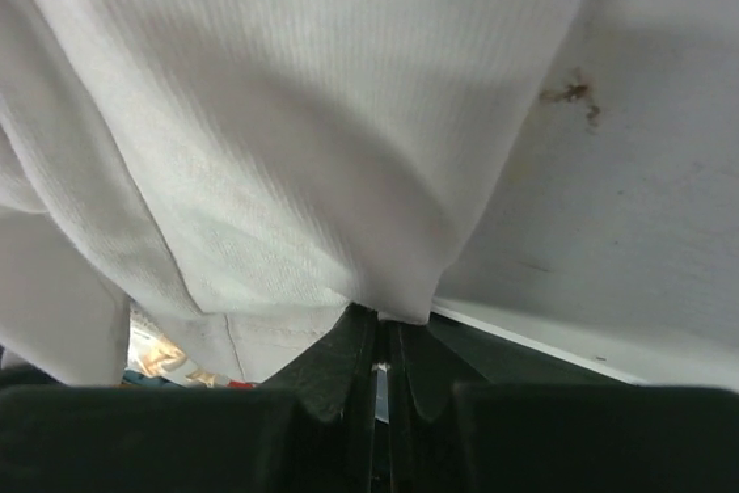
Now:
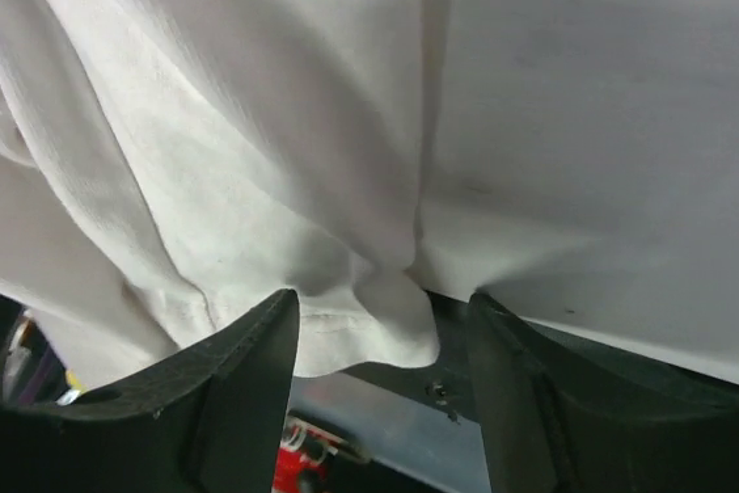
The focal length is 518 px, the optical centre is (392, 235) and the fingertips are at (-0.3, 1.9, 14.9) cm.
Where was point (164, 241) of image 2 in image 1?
[188, 286]
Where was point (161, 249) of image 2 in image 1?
[185, 293]
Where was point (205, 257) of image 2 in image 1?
[233, 300]
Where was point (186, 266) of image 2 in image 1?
[210, 306]
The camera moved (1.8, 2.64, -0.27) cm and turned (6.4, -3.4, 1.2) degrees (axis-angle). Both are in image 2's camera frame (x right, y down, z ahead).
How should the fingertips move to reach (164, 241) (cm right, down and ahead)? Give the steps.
In image 1: (188, 286)
Lens distortion: small
With the camera's turn undone = (188, 286) rotated by (-6.4, 3.4, -1.2) degrees = (221, 348)
Shift in y = 348 - 241 = 107 px
Pixels from centre = 348 - 235 = 113 px
Depth = (focal length * move down - pixels from centre * move ahead) / shift = (518 * 2.64 - 113 * (-0.27)) / 107 = (1367.52 - (-30.51)) / 107 = 1398.03 / 107 = 13.1 cm
Right of the camera = (x - centre x) * depth / focal length = (164 - 392) * 13.1 / 518 = -5.8 cm
Down from the camera = (y - centre y) * depth / focal length = (241 - 235) * 13.1 / 518 = 0.2 cm
From the fingertips = (right, down, depth) - fingertips = (-5.8, 0.2, 13.1) - (-0.3, 1.9, 14.9) = (-5.5, -1.7, -1.8) cm
Between the fingers? no
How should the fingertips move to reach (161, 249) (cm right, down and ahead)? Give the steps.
In image 1: (185, 293)
Lens distortion: small
With the camera's turn undone = (185, 293) rotated by (-6.4, 3.4, -1.2) degrees = (218, 355)
Shift in y = 355 - 249 = 106 px
Pixels from centre = 355 - 235 = 120 px
Depth = (focal length * move down - pixels from centre * move ahead) / shift = (518 * 2.64 - 120 * (-0.27)) / 106 = (1367.52 - (-32.4)) / 106 = 1399.92 / 106 = 13.2 cm
Right of the camera = (x - centre x) * depth / focal length = (161 - 392) * 13.2 / 518 = -5.9 cm
Down from the camera = (y - centre y) * depth / focal length = (249 - 235) * 13.2 / 518 = 0.4 cm
From the fingertips = (right, down, depth) - fingertips = (-5.9, 0.4, 13.2) - (-0.3, 1.9, 14.9) = (-5.6, -1.5, -1.7) cm
Between the fingers? no
